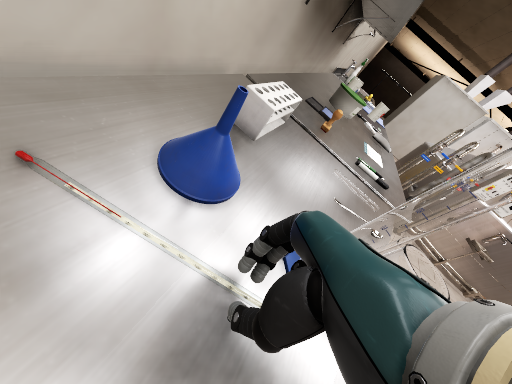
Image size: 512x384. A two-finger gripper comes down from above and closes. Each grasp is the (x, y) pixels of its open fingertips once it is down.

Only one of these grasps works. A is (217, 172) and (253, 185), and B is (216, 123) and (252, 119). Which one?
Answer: B

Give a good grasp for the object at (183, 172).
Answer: [[217, 113], [240, 125]]

